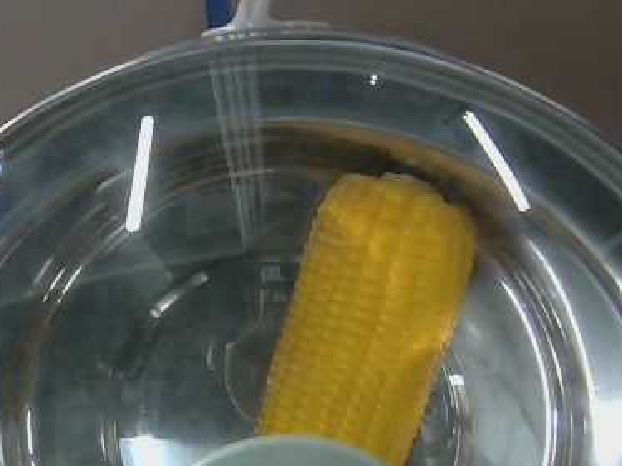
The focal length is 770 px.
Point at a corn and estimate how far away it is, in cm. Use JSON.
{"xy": [387, 261], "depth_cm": 22.0}
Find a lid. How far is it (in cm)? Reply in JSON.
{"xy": [58, 335], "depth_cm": 24.9}
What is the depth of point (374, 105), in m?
0.190
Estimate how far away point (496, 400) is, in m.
0.280
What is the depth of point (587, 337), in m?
0.226
